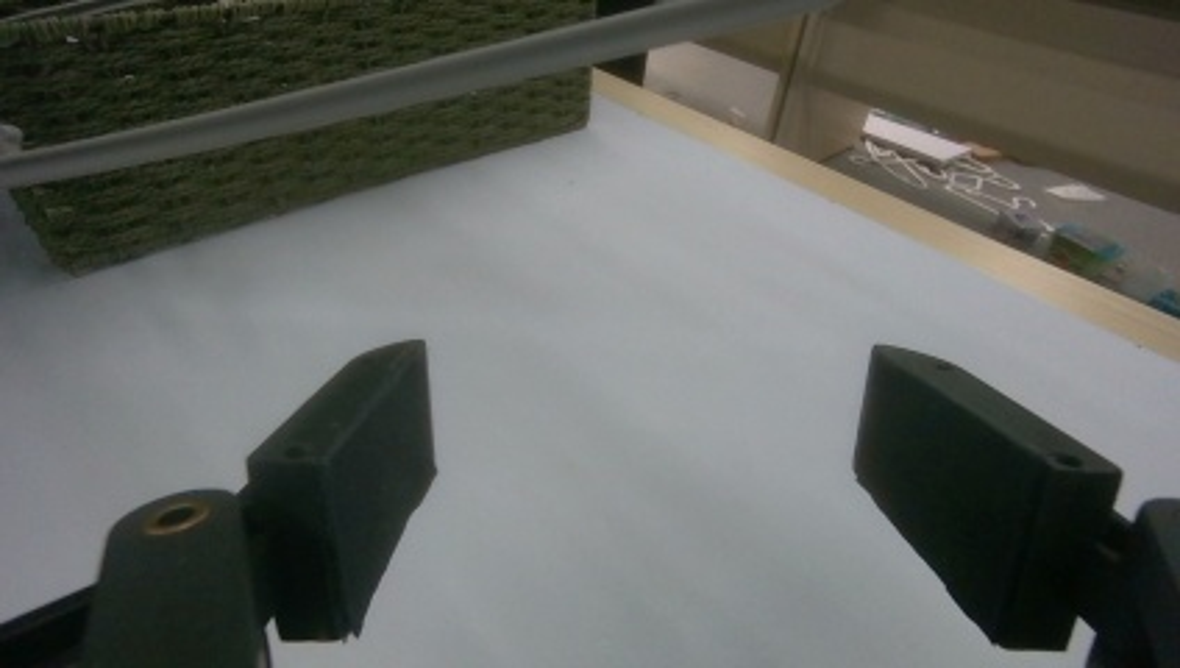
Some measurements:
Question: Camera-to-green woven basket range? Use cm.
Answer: Along the camera's viewing axis, the green woven basket is 29.4 centimetres out.

